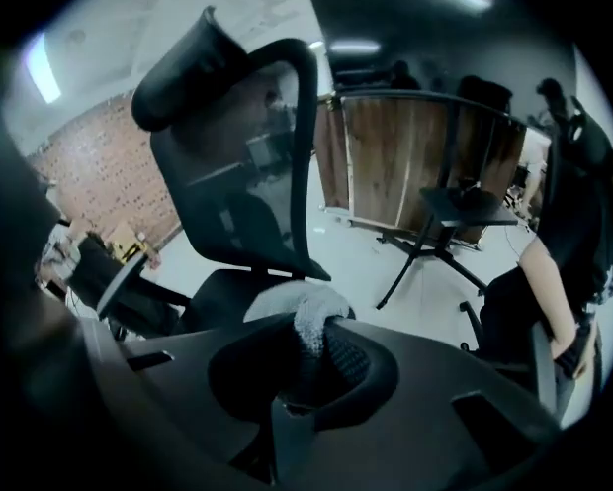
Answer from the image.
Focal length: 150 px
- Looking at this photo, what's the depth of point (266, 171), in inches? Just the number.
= 9.6
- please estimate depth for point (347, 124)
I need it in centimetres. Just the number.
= 72.5
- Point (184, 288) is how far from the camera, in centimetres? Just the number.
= 132.6
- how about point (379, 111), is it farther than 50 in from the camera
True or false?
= False.
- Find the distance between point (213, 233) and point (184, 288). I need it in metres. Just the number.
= 1.517
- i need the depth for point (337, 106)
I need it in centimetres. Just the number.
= 68.5
